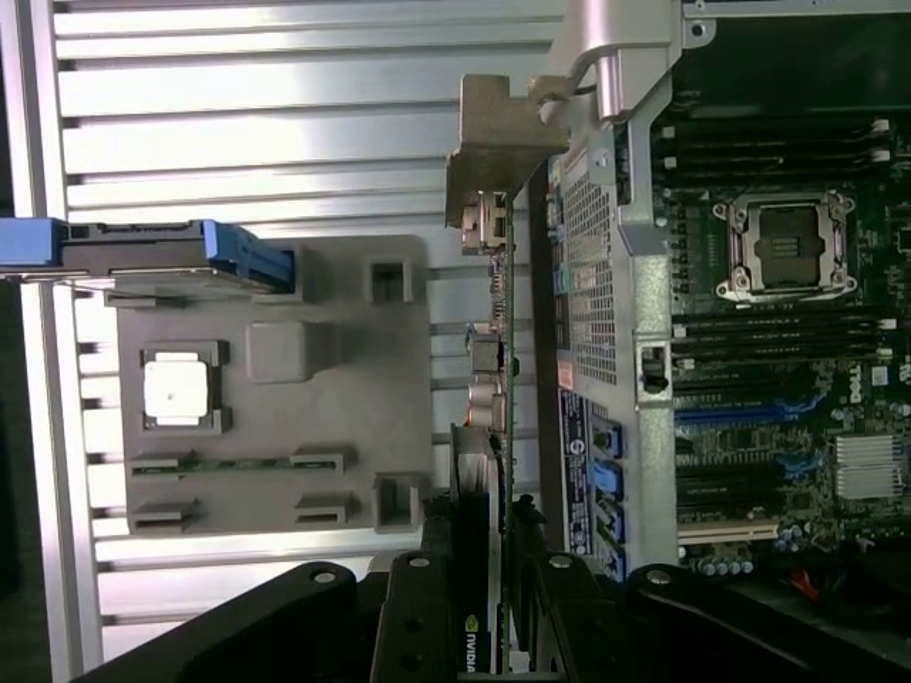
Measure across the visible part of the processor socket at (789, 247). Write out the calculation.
True span ≈ 8.3 cm
Opposite edges: (729, 250), (844, 246)
Span in pixels = √((844 − 729)² + (250 − 246)²) = 115 px
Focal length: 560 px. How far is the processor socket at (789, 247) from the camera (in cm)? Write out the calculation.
Distance = focal length × true span / span in pixels = 560 × 8.3 / 115 = 40.4 cm
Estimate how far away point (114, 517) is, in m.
0.403
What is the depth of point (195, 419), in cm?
37.8
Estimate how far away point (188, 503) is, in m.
0.393
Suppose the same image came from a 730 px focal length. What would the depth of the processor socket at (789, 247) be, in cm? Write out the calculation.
Distance = focal length × true span / span in pixels = 730 × 8.3 / 115 = 52.7 cm
